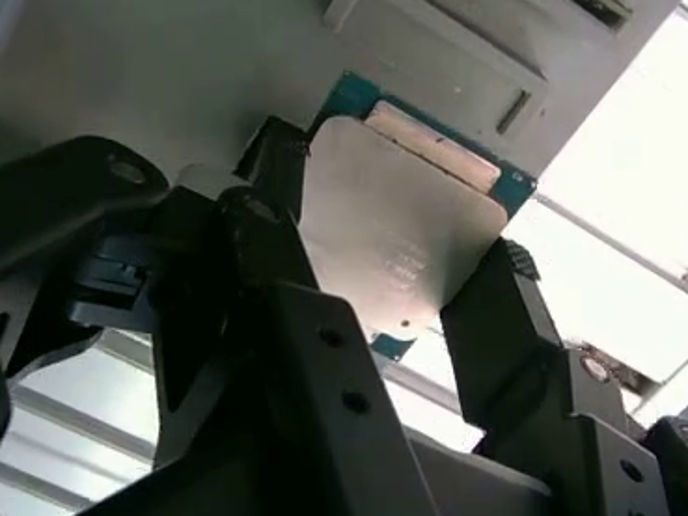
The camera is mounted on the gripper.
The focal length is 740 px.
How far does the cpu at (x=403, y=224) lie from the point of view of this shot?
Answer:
I'd estimate 14.9 centimetres.
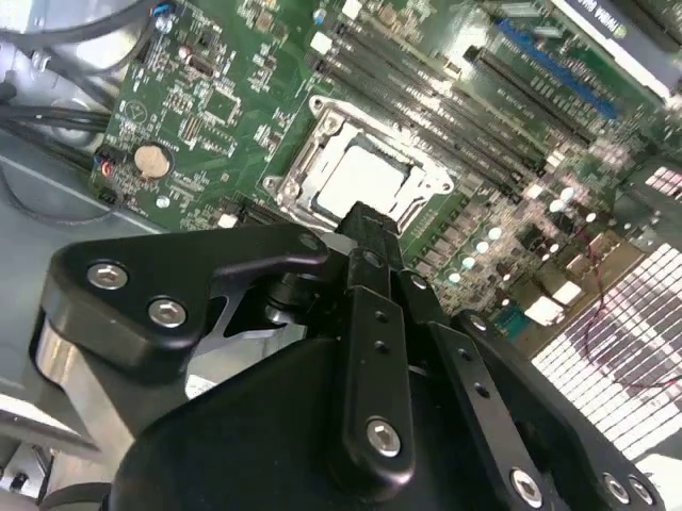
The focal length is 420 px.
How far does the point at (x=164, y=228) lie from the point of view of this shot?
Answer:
I'd estimate 27.5 centimetres.
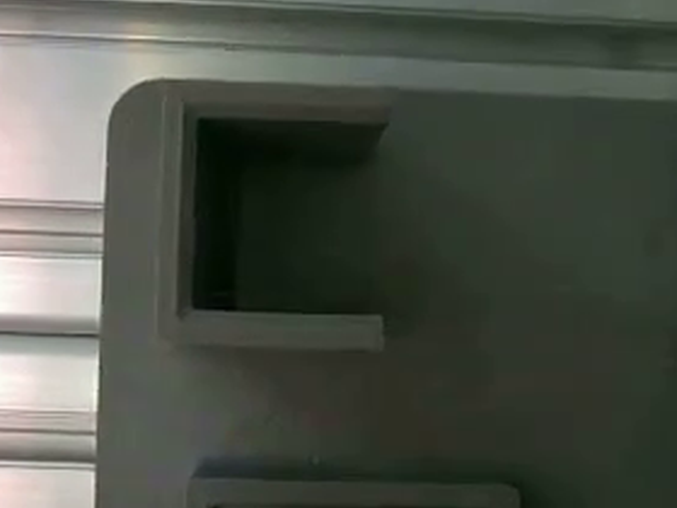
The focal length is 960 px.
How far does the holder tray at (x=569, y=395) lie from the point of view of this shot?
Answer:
I'd estimate 17.8 centimetres.
